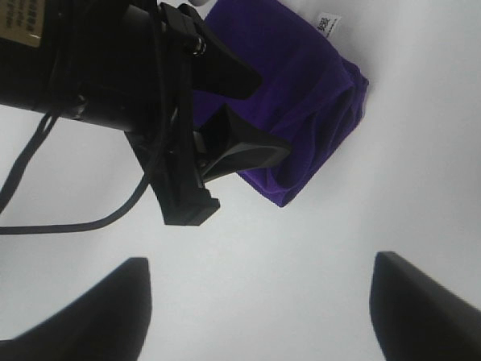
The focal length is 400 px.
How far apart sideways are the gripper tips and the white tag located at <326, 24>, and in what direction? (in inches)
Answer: It comes to 2.5 inches to the right.
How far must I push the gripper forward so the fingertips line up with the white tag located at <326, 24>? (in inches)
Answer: 10.3 inches along the approach axis.
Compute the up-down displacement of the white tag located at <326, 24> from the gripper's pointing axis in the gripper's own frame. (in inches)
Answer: It's 2.9 inches up.
